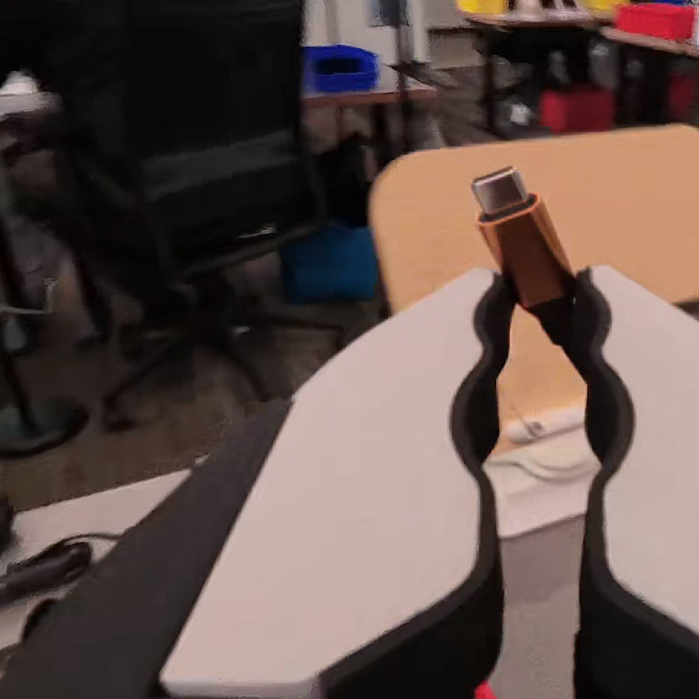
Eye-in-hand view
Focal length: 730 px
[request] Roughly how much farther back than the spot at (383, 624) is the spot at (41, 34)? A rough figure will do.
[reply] Approx. 155 cm
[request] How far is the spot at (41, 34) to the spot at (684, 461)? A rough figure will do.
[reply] Approx. 177 cm
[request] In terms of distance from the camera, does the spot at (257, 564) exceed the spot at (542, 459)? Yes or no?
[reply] No
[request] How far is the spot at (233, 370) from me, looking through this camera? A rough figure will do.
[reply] Approx. 232 cm
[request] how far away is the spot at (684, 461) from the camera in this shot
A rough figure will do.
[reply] Approx. 8 cm
